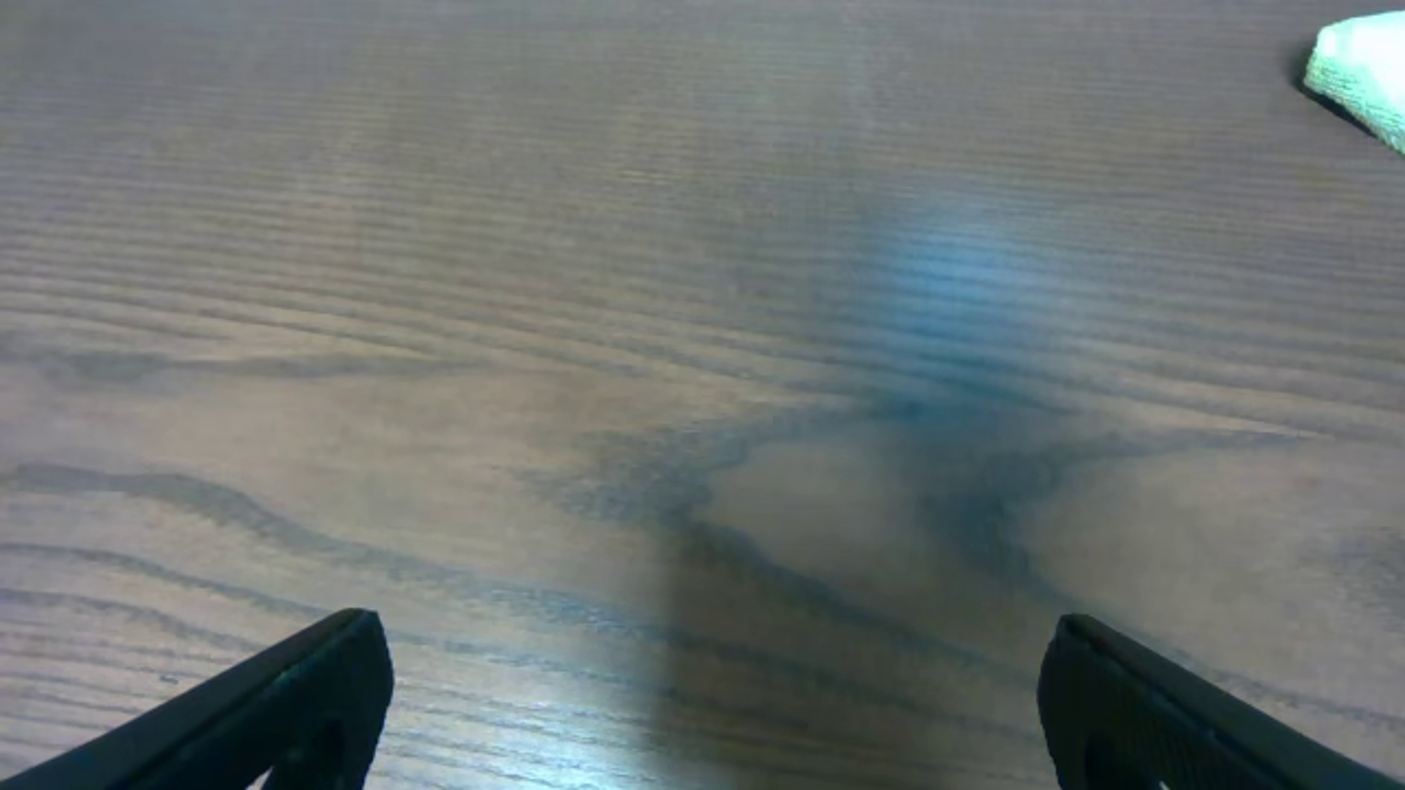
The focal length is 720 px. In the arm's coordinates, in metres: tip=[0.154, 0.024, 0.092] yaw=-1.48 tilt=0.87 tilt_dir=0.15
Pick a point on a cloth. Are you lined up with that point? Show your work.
Cloth: pixel (1357, 55)
Going straight down, the gripper lands at: (731, 679)
Gap right in the image ~ 0.214 m
Gap up in the image ~ 0.194 m
Image right, in the arm's axes = (cos(yaw), sin(yaw)) = (cos(-1.48), sin(-1.48)) = (0.091, -0.996)
Image up, in the arm's axes = (-sin(yaw), cos(yaw)) = (0.996, 0.091)
Move = gap right * image right + gap up * image up = 0.214 * (0.091, -0.996) + 0.194 * (0.996, 0.091) = (0.213, -0.195) m
New position = tip + move = (0.154, 0.024) + (0.213, -0.195) = (0.367, -0.171) m
Length of the move = sqrt(0.213**2 + (-0.195)**2) = 0.289 m
Lined up (within 0.02 m)? 0.289 >= 0.02, so no
